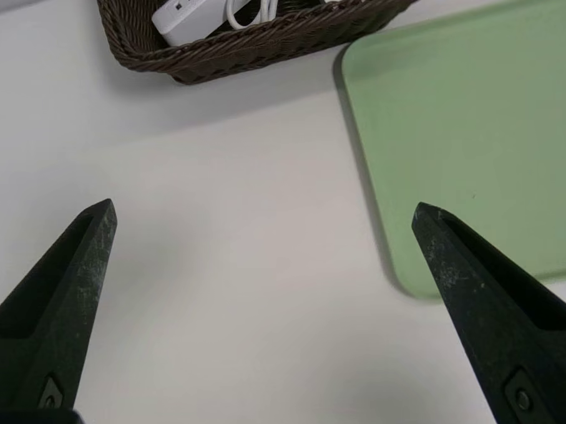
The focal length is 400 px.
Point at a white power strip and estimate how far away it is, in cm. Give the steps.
Pixel: (188, 19)
Edges: (153, 23), (223, 23)
Span in pixels = 223 - 153 = 70 px
Physical span ≈ 6.9 cm
Distance = focal length * physical span / span in pixels = 400 * 6.9 / 70 = 39.4 cm
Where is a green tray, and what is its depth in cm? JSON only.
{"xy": [493, 89], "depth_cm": 38.3}
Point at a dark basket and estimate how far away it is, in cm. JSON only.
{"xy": [312, 27], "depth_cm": 32.8}
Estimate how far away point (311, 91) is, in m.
0.42
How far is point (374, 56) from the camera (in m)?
0.41
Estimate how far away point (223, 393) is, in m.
0.37
